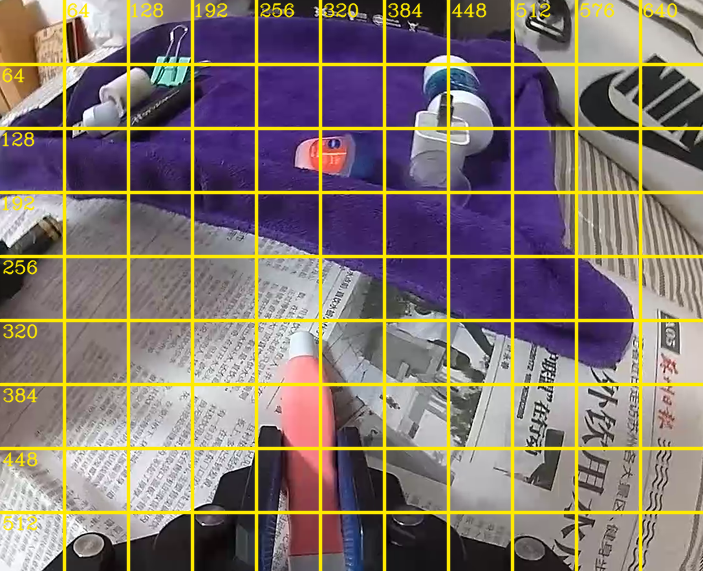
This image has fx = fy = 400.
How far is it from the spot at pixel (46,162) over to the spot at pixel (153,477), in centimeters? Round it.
Roughly 20 centimeters.
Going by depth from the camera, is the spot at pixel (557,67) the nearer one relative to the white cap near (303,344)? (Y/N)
N
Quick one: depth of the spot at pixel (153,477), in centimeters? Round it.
The depth is 11 centimeters.
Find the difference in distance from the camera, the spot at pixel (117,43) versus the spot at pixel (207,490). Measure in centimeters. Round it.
The spot at pixel (117,43) sits 26 centimeters further back.
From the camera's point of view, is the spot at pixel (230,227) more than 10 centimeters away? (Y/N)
Y
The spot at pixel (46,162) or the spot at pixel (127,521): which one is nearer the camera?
The spot at pixel (127,521) is nearer the lens.
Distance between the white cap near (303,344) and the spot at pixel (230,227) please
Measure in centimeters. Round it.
Roughly 7 centimeters in a straight line.
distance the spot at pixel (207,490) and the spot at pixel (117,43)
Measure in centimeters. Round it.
~52 centimeters
